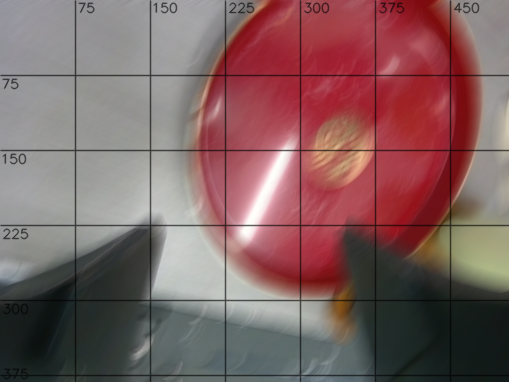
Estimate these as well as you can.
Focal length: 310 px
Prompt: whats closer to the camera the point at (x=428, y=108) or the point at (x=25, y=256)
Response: It's the point at (x=25, y=256).

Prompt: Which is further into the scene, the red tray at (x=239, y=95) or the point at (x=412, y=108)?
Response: Farther: the point at (x=412, y=108)

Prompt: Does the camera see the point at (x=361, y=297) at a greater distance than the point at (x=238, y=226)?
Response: no

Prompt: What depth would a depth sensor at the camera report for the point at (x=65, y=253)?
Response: Around 26.3 cm.

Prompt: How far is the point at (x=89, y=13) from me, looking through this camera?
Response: The depth is 21.9 cm.

